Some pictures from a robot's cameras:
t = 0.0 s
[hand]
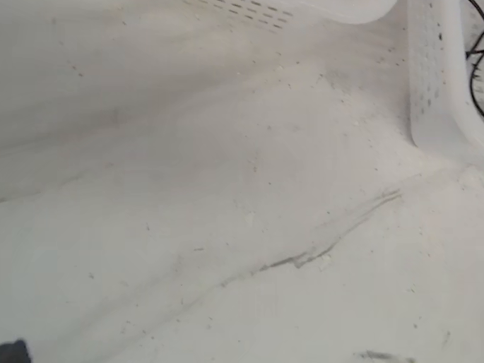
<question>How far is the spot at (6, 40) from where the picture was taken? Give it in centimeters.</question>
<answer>Approx. 30.5 centimetres.</answer>
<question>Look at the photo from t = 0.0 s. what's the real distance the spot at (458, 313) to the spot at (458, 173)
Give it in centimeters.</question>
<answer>Approx. 9.4 centimetres.</answer>
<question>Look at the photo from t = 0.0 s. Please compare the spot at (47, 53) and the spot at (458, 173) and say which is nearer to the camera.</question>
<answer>The spot at (47, 53).</answer>
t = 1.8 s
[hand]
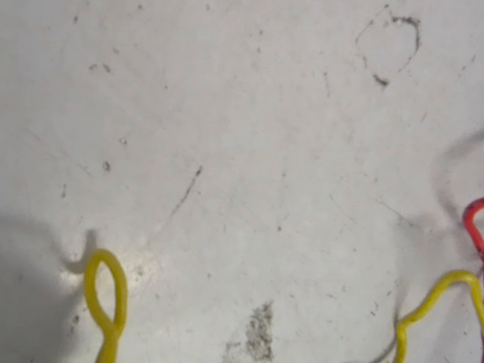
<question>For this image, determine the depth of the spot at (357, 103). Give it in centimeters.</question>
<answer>Approx. 14.0 centimetres.</answer>
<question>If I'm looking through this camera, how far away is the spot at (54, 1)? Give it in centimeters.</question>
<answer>Approx. 7.9 centimetres.</answer>
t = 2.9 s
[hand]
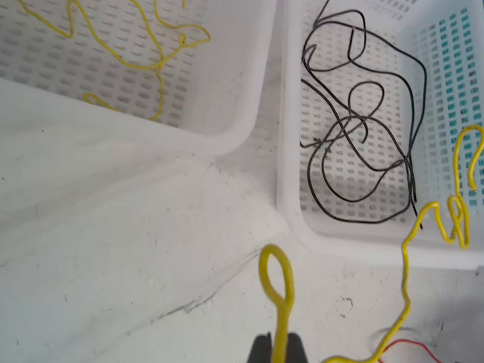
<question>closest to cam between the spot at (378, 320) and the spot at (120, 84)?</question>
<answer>The spot at (120, 84).</answer>
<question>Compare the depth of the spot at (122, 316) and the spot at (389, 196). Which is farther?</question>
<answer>The spot at (389, 196).</answer>
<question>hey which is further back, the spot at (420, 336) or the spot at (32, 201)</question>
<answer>The spot at (420, 336).</answer>
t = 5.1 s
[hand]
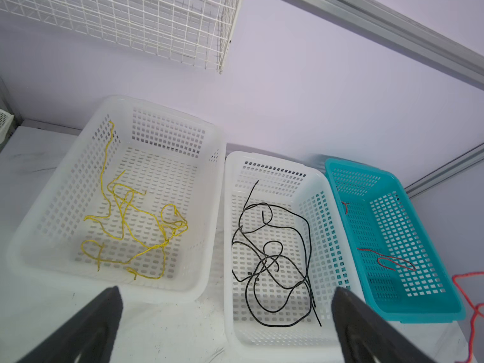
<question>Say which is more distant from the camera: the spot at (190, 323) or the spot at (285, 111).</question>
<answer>The spot at (285, 111).</answer>
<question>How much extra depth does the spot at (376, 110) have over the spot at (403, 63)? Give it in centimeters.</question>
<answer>Approx. 8.6 centimetres.</answer>
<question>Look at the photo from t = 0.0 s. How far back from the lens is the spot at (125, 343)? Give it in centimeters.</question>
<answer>Approx. 28.7 centimetres.</answer>
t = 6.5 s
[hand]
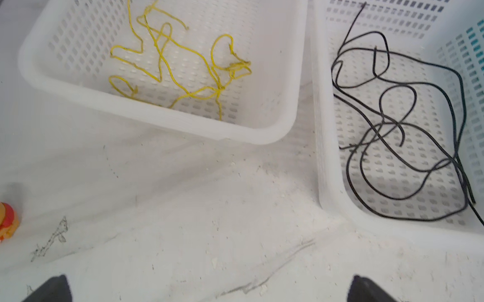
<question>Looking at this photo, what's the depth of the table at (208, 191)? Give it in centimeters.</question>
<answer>Approx. 32.9 centimetres.</answer>
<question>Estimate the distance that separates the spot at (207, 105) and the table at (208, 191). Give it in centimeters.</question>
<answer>Approx. 10.6 centimetres.</answer>
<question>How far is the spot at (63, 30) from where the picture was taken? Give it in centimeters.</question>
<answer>Approx. 27.4 centimetres.</answer>
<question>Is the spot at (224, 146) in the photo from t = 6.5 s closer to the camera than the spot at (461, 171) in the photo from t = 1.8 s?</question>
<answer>No.</answer>
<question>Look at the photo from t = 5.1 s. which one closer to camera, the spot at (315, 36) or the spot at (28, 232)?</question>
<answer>The spot at (28, 232).</answer>
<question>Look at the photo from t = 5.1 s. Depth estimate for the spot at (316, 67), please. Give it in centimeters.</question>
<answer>Approx. 42.4 centimetres.</answer>
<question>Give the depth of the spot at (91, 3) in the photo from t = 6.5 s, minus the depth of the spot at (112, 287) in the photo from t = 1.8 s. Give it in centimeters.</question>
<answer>20.7 centimetres.</answer>
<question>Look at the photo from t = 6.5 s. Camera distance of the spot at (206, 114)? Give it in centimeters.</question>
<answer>Approx. 35.9 centimetres.</answer>
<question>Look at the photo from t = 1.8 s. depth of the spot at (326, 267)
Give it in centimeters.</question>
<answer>Approx. 15.0 centimetres.</answer>
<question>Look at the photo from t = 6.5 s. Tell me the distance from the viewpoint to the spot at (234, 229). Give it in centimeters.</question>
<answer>Approx. 31.9 centimetres.</answer>
